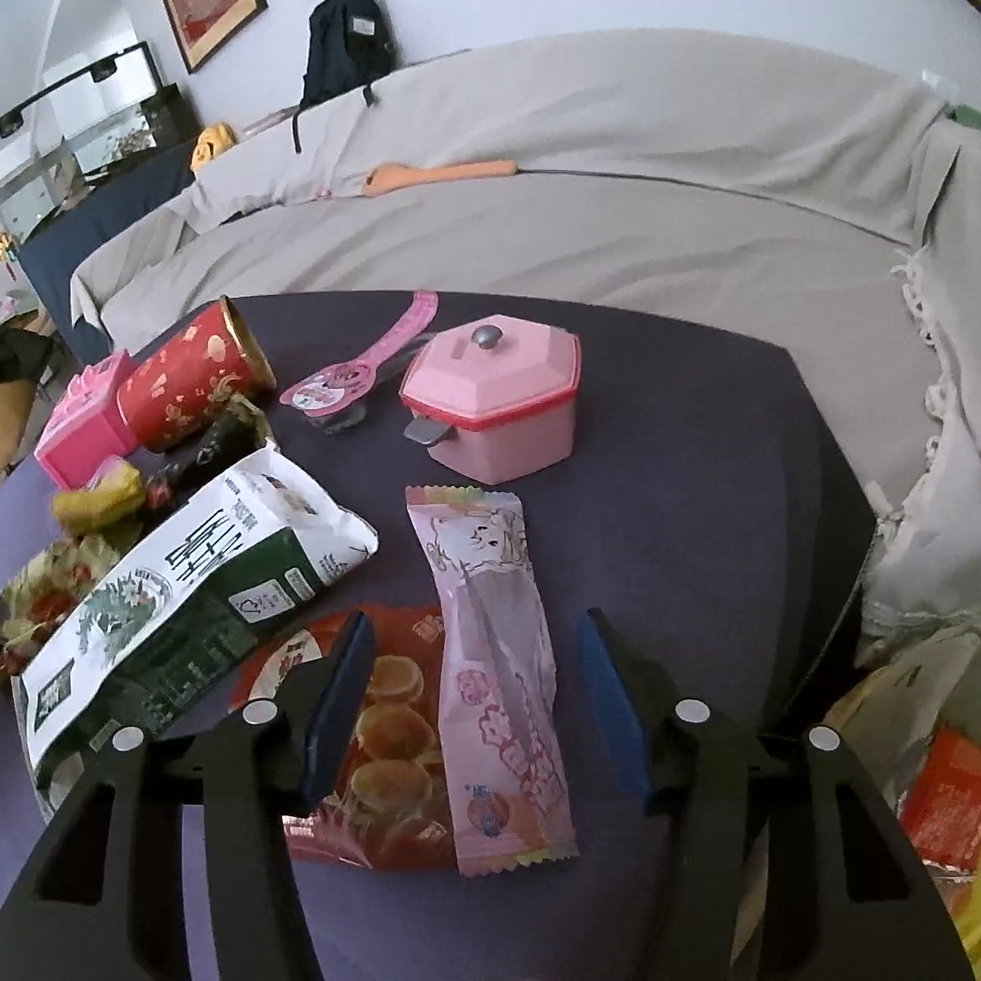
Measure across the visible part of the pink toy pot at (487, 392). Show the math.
Physical size ≈ 6.1 cm
Edge pixels: (401, 390), (573, 408)
Size in pixels = √((573 - 401)² + (408 - 390)²) = 173 px
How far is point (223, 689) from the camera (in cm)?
13.2
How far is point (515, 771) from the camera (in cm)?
8.7
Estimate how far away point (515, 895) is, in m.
0.081
